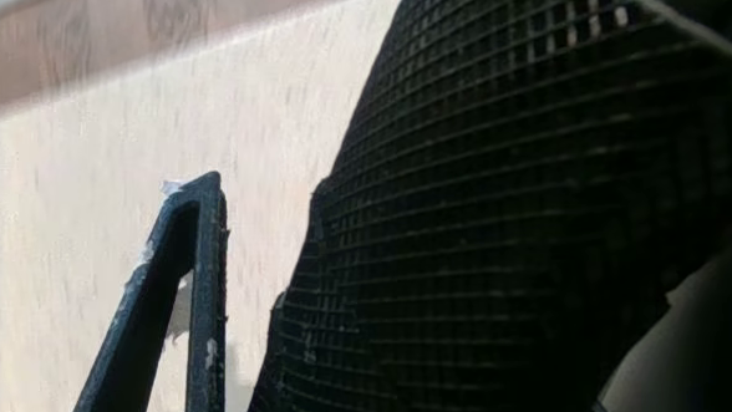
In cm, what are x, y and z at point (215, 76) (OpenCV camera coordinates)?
(-8.8, -7.5, 46.0)

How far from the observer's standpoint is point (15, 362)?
0.393 metres

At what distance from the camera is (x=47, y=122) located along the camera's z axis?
464mm

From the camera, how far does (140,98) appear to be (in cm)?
46.2

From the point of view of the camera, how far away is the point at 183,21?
168.2cm

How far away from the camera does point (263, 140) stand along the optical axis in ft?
1.419

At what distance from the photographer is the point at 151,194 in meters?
0.428

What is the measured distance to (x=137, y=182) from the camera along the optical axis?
0.433 m

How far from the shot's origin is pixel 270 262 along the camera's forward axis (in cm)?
39.8

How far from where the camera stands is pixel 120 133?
452 millimetres

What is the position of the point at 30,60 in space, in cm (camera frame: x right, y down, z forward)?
(-74.9, -32.8, 171.0)
